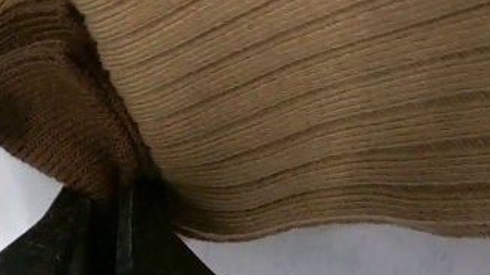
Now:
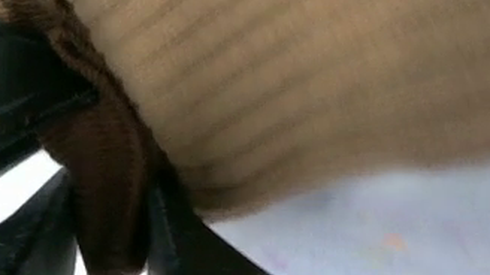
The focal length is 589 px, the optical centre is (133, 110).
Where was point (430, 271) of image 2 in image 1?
out of view
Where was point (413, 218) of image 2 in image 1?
out of view
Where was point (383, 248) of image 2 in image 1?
out of view
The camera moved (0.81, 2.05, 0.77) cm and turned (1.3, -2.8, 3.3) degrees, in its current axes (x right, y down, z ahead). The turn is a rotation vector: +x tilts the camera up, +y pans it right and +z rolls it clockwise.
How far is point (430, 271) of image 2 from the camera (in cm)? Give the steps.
Same point in image 1: out of view, so can't triangulate
Depth by eye ≈ 10.8 cm
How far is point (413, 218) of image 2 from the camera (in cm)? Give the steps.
Same point in image 1: out of view, so can't triangulate
Depth by eye ≈ 10.5 cm
